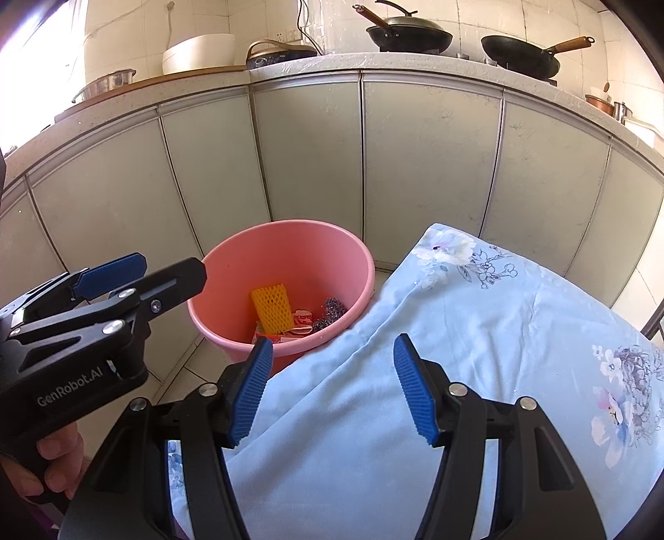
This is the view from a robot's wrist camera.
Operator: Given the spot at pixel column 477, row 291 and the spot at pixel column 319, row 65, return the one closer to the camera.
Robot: the spot at pixel column 477, row 291
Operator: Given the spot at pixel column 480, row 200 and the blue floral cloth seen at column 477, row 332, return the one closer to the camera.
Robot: the blue floral cloth seen at column 477, row 332
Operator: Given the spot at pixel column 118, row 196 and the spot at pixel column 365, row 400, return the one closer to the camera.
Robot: the spot at pixel column 365, row 400
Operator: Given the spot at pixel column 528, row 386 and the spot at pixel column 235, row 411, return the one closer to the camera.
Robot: the spot at pixel column 235, row 411
